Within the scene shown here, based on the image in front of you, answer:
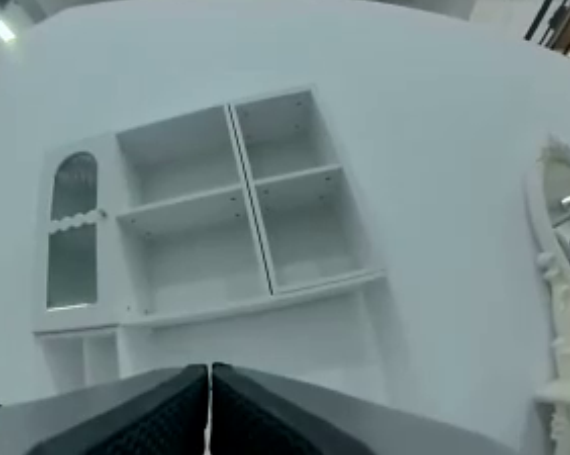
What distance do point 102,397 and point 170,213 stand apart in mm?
861

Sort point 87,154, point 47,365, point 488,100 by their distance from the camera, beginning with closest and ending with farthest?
point 47,365 → point 87,154 → point 488,100

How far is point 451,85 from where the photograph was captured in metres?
1.269

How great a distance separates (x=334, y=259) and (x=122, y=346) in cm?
69.2

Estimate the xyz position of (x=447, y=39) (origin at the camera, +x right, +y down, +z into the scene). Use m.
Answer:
(0.875, -0.931, 1.386)

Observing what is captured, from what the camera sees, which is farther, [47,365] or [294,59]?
[294,59]

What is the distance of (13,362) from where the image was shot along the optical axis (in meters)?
0.837

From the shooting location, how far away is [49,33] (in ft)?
5.232

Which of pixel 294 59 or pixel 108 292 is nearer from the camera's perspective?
pixel 108 292

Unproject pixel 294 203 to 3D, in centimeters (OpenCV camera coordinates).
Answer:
(3.1, -7.9, 101.9)

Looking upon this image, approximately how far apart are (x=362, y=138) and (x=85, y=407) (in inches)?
48.00

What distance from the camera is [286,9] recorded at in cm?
148.6

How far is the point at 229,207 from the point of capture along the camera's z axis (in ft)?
3.059

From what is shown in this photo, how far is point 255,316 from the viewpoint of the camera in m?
0.970

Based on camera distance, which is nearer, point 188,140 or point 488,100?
point 188,140

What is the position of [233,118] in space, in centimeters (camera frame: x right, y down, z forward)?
(-15.4, -34.4, 91.6)

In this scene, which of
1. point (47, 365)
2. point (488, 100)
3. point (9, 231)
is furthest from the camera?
point (488, 100)

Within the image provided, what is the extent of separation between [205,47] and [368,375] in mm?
1588

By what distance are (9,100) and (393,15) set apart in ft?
7.801

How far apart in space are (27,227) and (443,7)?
5.583 metres

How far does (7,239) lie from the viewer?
1014 millimetres

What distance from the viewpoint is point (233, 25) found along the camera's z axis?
56.76 inches

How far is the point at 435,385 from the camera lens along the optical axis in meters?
0.882
